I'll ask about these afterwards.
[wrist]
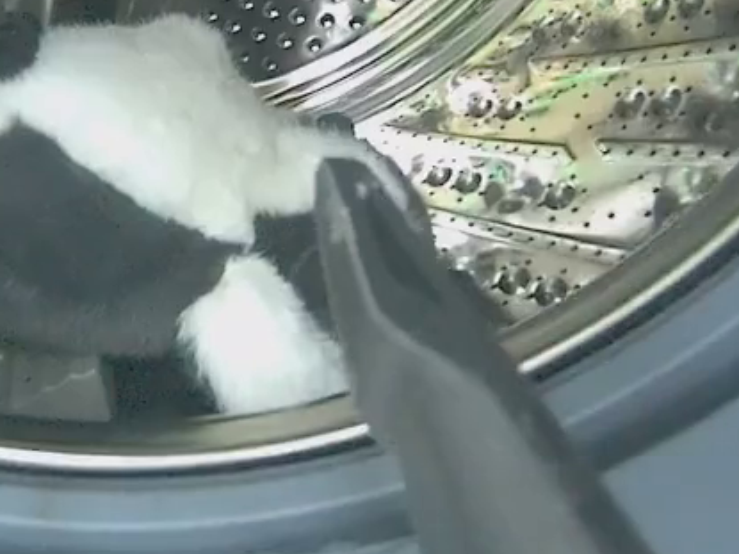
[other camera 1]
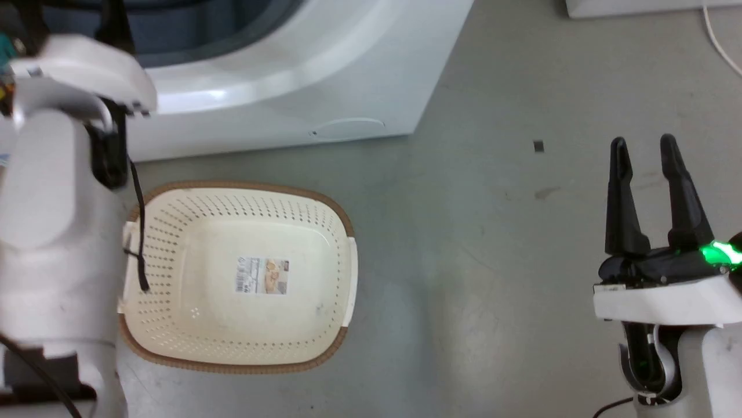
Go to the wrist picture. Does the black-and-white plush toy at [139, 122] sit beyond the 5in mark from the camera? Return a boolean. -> True
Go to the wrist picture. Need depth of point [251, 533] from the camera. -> 9.1in
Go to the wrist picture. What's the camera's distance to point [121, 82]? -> 12.1in
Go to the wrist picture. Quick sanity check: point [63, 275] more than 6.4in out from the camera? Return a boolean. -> True
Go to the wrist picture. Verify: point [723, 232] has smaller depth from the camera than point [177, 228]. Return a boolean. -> True
